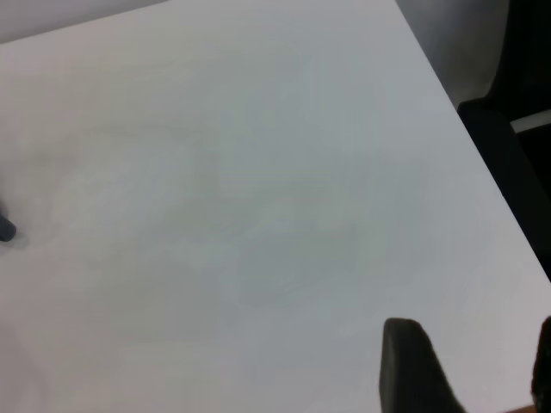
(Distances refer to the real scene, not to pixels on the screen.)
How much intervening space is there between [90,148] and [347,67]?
31.3 cm

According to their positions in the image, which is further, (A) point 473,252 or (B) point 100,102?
(B) point 100,102

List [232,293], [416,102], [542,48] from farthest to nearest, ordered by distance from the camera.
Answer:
[542,48] → [416,102] → [232,293]

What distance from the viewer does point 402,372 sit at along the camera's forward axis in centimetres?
9.9

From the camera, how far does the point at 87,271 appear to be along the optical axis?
52.3cm

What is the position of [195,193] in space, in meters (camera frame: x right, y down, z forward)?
(-0.080, -0.019, 0.558)

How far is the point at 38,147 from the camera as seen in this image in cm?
60.1

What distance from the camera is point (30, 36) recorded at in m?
0.703

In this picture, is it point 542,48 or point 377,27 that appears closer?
point 377,27

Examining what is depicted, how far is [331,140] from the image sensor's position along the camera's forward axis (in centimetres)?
57.7

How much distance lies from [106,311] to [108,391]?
74 millimetres

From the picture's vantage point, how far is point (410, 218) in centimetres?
52.4

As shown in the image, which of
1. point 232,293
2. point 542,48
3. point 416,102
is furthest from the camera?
point 542,48

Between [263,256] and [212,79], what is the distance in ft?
0.798

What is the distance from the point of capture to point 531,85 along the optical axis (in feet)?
2.792

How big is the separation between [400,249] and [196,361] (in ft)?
0.718

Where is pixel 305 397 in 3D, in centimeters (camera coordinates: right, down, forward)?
(2.9, 16.0, 45.0)

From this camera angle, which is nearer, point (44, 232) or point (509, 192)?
point (44, 232)

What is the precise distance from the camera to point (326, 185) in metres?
0.550

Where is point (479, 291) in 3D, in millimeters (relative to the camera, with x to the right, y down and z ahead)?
(192, 74, 484)

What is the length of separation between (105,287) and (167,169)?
14.3 centimetres

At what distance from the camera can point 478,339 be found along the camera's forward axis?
46.3 cm

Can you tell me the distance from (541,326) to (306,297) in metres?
0.208
